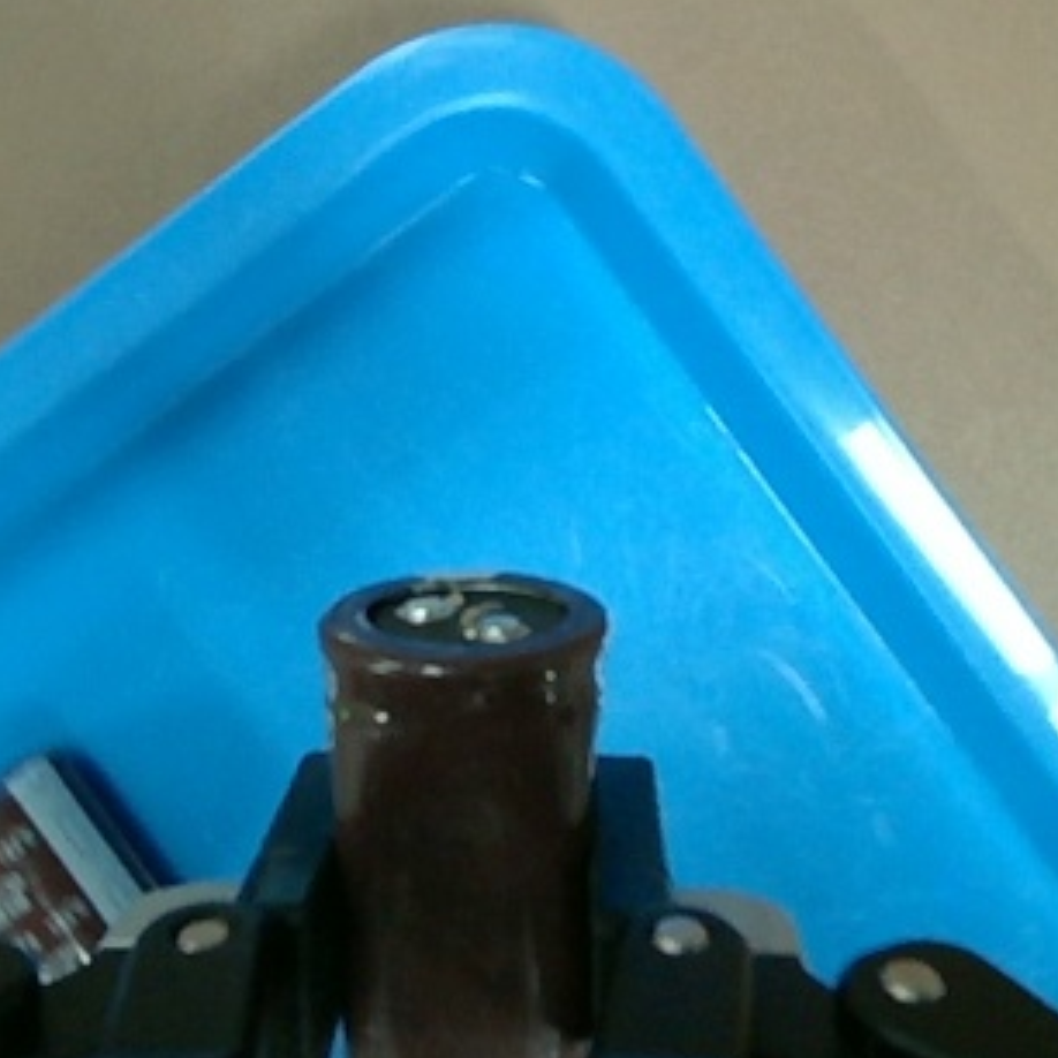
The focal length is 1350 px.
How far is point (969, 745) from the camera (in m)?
0.263
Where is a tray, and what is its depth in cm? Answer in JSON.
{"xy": [893, 537], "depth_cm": 23.1}
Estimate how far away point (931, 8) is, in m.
0.250
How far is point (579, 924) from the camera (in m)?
0.131
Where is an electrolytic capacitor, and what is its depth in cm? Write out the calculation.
Location: (468, 862)
Endpoints: (347, 881), (586, 881)
Size in the image = 586 - 347 = 239 px
True size: about 2.3 cm
Depth = focal length * true size / size in the image = 1350 * 2.3 / 239 = 13.0 cm
